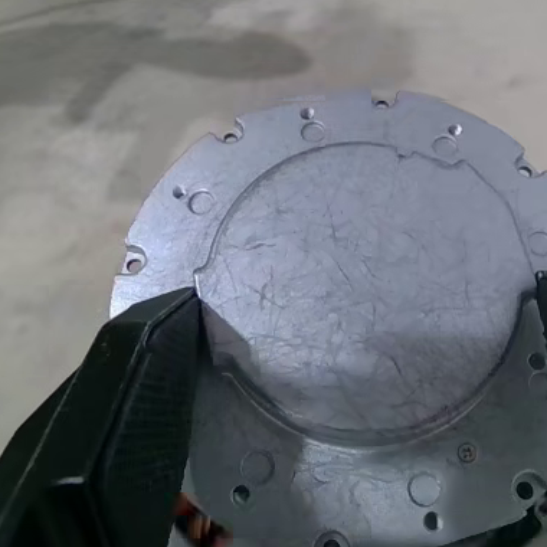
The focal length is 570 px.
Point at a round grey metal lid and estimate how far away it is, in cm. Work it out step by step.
Pixel: (362, 241)
Edge pixels: (276, 108), (469, 534)
Apparent size = sqrt((469 - 276)^2 + (534 - 108)^2) = 468 px
Actual size ≈ 8.4 cm
Depth = focal length * actual size / apparent size = 570 * 8.4 / 468 = 10.2 cm
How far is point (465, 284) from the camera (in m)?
0.099
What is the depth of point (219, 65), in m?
0.233
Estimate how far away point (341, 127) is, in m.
0.112
